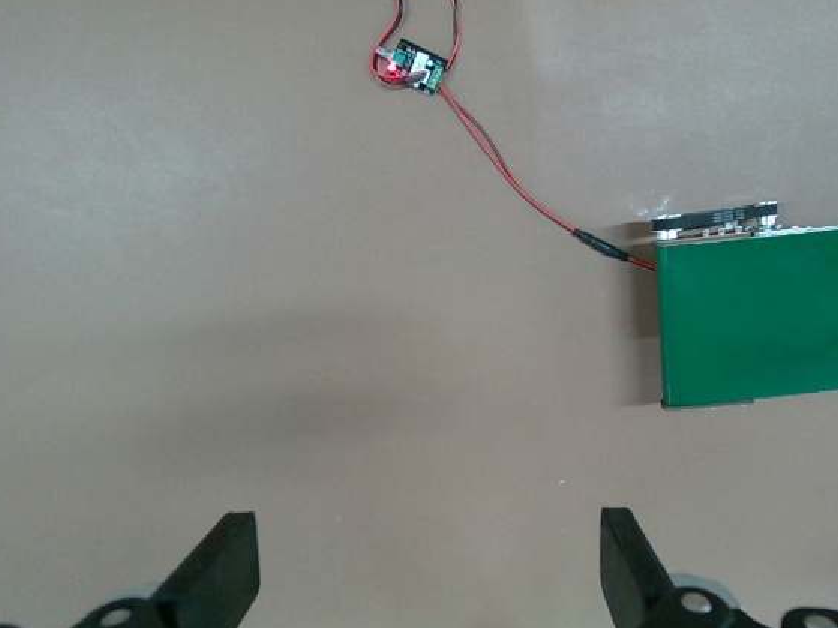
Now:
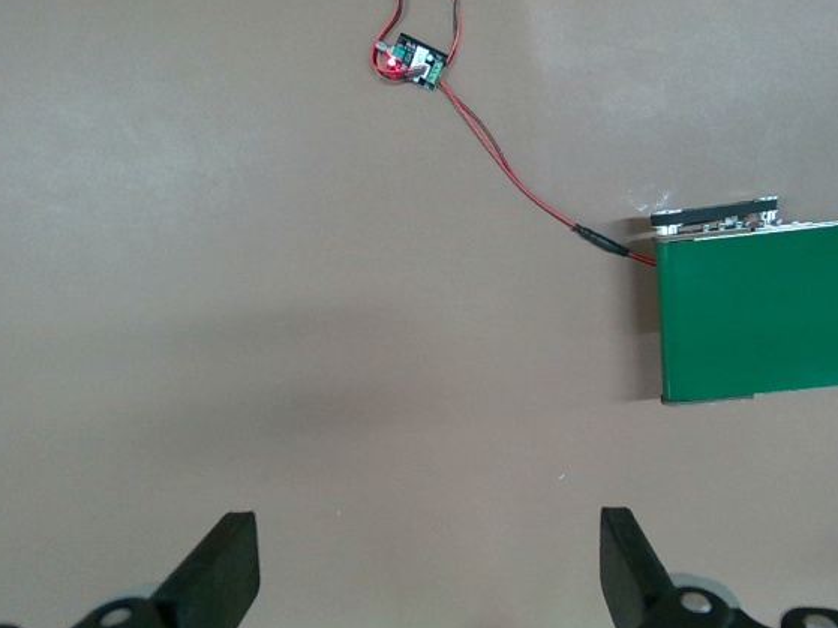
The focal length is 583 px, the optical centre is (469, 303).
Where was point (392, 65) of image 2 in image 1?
[392, 70]
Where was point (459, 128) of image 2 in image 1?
[459, 133]
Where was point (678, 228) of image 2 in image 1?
[677, 233]
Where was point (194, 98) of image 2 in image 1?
[194, 103]
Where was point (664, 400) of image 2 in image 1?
[664, 405]
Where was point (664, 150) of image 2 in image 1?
[664, 155]
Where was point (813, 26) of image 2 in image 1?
[811, 31]
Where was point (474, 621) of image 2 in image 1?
[474, 626]
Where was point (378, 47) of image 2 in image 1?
[378, 52]
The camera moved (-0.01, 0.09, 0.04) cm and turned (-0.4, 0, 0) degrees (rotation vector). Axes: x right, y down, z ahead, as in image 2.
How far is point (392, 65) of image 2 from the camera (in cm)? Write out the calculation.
Match in image 1: (392, 70)
Lens distortion: small
With the camera's turn undone = (392, 70) rotated by (0.4, 0, 0) degrees = (392, 65)
Shift in x = 392 - 392 = 0 px, too small to triangulate
Estimated depth ~ 53.8 cm
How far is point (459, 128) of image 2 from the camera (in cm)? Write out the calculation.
Match in image 1: (459, 133)
Lens distortion: small
With the camera's turn undone = (459, 133) rotated by (0.4, 0, 0) degrees = (459, 129)
Shift in y = 129 - 128 = 1 px, too small to triangulate
Estimated depth ~ 55.7 cm
